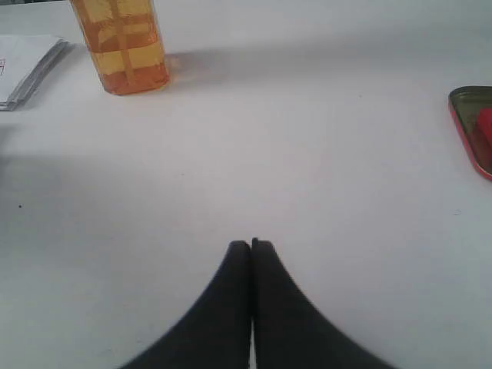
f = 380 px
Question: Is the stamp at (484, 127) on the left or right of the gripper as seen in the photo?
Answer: right

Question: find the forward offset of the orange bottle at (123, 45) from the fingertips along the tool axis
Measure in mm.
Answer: 306

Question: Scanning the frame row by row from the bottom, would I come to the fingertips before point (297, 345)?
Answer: no

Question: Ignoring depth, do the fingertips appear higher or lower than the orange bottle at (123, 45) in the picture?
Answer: lower

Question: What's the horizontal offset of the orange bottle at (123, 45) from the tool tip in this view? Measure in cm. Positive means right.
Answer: -12.5

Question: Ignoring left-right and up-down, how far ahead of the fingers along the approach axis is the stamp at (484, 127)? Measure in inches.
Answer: 9.0

